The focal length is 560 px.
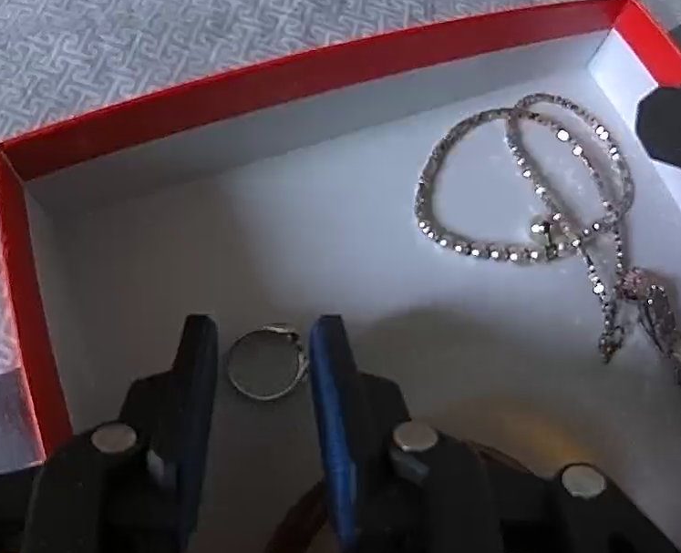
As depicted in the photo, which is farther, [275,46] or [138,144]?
[275,46]

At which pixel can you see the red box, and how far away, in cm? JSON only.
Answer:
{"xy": [464, 46], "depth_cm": 14.8}

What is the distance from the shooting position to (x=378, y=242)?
0.153 meters

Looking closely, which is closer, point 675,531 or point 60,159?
point 60,159

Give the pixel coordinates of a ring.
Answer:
[262, 374]

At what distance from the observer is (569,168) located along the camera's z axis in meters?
0.175

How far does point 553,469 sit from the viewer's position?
0.140 meters

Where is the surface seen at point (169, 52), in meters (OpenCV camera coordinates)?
(-0.054, -0.070, 0.161)

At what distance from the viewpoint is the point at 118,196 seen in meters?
0.136

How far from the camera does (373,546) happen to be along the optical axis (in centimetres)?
7.5

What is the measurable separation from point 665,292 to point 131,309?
0.526ft

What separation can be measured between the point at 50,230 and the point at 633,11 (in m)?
0.198

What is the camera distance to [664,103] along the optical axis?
11.8 centimetres

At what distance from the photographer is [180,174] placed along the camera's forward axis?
5.52 inches

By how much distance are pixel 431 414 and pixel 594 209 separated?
0.088 meters

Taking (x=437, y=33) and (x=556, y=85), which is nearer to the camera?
(x=437, y=33)

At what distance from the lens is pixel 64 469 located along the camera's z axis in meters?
0.071

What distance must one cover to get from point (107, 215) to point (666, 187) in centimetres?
18.9

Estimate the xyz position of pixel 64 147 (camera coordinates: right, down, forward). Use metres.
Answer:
(-0.062, -0.028, 0.112)
